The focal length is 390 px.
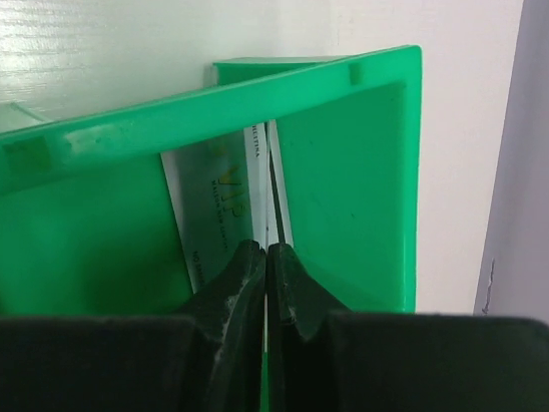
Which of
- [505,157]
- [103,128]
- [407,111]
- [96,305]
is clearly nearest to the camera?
[103,128]

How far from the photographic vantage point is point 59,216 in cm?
14.6

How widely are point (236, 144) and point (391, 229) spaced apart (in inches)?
3.05

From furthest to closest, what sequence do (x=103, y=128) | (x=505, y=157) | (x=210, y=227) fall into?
(x=505, y=157)
(x=210, y=227)
(x=103, y=128)

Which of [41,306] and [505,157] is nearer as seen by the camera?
[41,306]

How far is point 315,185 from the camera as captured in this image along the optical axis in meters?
0.19

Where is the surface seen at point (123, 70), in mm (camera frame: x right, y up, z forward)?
(-58, 52, 148)

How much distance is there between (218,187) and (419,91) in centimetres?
9.4

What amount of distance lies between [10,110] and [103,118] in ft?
0.24

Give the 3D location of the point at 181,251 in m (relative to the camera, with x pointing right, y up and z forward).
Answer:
(-0.043, -0.021, 0.183)

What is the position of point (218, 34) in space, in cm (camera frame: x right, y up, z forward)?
(-2.4, 7.4, 16.8)

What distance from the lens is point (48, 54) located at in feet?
0.43

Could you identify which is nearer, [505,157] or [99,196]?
[99,196]

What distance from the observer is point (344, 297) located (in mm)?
191

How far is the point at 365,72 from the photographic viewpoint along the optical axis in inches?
4.58

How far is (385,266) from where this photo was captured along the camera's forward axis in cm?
16.9

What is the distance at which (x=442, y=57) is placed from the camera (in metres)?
0.28

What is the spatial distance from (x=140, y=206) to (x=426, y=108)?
215 mm

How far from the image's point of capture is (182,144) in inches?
3.44

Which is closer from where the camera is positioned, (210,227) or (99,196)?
(99,196)

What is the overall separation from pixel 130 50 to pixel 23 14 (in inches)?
1.39

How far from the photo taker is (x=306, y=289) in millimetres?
91

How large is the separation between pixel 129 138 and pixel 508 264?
1.547 ft
